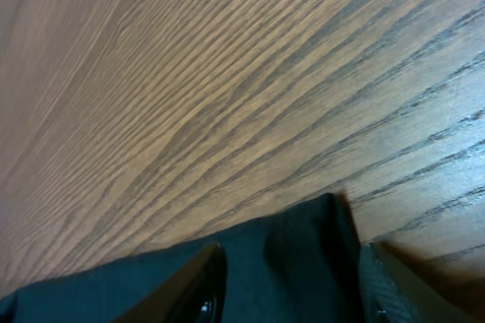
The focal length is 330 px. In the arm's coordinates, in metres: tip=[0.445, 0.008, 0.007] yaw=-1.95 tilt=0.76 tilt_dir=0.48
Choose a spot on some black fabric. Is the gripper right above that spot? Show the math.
Black fabric: pixel (293, 248)
Spot straight below the gripper: (318, 247)
Gap right in the picture ≈ -0.010 m
Gap up in the picture ≈ -0.002 m
Picture right, in the arm's axes = (cos(yaw), sin(yaw)) = (cos(-1.95), sin(-1.95)) = (-0.370, -0.929)
Picture up, in the arm's axes = (-sin(yaw), cos(yaw)) = (0.929, -0.370)
Move = gap right · picture right + gap up · picture up = -0.010 · (-0.370, -0.929) + (-0.002) · (0.929, -0.370) = (0.002, 0.010) m
New position = tip + move = (0.445, 0.008) + (0.002, 0.010) = (0.447, 0.018) m
Distance to move = √(0.002² + 0.010²) = 0.010 m
Lined up (within 0.02 m)? 0.010 < 0.02, so yes
